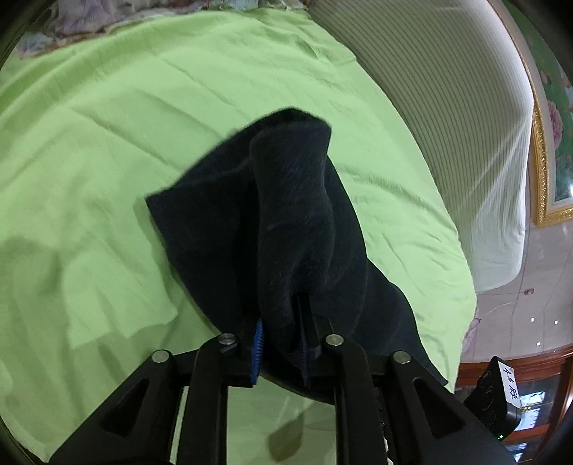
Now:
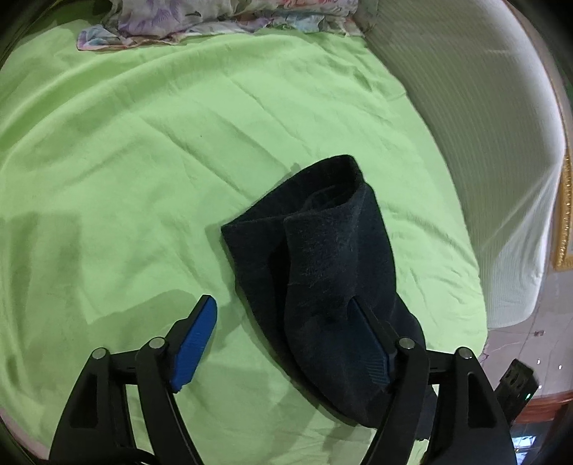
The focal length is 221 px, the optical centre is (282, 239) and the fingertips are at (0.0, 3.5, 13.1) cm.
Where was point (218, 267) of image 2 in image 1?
[148, 247]
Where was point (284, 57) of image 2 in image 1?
[216, 31]
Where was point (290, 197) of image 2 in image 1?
[225, 159]
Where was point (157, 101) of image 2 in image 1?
[84, 89]
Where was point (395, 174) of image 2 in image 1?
[350, 135]
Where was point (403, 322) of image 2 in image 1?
[383, 292]
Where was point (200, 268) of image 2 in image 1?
[126, 250]
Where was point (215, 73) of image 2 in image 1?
[142, 54]
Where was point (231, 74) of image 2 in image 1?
[160, 53]
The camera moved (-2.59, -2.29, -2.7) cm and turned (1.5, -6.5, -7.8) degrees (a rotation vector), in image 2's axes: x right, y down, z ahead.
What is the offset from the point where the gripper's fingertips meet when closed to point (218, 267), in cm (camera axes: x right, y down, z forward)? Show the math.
In image 1: (148, 247)
Lens distortion: too large to triangulate
Depth by eye ~ 16.1 cm
Right of the camera ~ -4.8 cm
Down from the camera ~ 2.2 cm
From the fingertips = (right, down, depth) - fingertips = (-4.8, 2.2, 16.1) - (0.0, 3.5, 13.1) = (-4.8, -1.3, 3.0) cm
Would closing now pinch that exact spot? no
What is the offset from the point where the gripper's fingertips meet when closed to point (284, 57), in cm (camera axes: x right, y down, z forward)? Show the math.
In image 1: (216, 31)
Lens distortion: too large to triangulate
Depth by eye ~ 19.3 cm
Right of the camera ~ 0.2 cm
Down from the camera ~ -21.3 cm
From the fingertips = (right, down, depth) - fingertips = (0.2, -21.3, 19.3) - (0.0, 3.5, 13.1) = (0.2, -24.8, 6.2) cm
Would closing now pinch that exact spot? no
